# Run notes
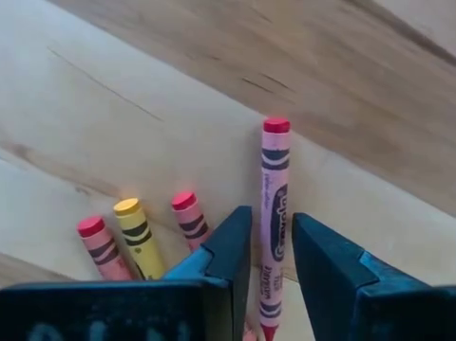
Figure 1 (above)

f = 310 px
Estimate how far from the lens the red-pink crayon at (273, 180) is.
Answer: The range from the camera to the red-pink crayon at (273, 180) is 87 millimeters.
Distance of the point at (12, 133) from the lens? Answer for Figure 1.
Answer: The point at (12, 133) sits 84 millimeters from the camera.
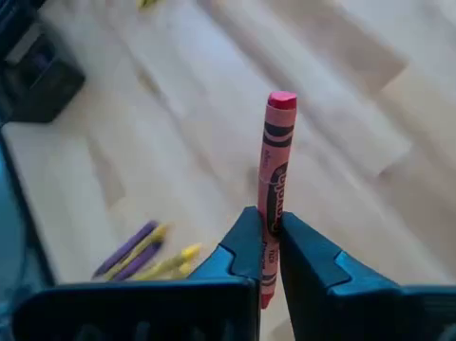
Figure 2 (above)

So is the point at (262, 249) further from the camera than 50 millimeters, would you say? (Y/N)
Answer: Y
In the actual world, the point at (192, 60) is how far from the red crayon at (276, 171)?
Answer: In the real scene, the point at (192, 60) and the red crayon at (276, 171) are separated by 267 millimeters, point to point.
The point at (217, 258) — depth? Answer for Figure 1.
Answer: The range from the camera to the point at (217, 258) is 70 millimeters.
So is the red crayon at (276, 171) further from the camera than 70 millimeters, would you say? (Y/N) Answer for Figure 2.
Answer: Y
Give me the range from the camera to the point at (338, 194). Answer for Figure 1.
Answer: Relative to the camera, the point at (338, 194) sits at a depth of 93 millimeters.
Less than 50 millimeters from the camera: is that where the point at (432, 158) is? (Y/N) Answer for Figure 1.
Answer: N
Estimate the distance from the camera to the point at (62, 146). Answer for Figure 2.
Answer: Along the camera's viewing axis, the point at (62, 146) is 399 millimeters out.
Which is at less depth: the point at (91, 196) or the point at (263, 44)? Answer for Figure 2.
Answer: Comparing the point at (91, 196) and the point at (263, 44), the smaller distance from the camera belongs to the point at (263, 44).
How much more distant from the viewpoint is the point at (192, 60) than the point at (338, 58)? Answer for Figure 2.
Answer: The front-to-back separation from the point at (338, 58) back to the point at (192, 60) is 73 millimeters.
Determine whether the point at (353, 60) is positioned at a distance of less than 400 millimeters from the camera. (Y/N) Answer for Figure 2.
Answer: Y
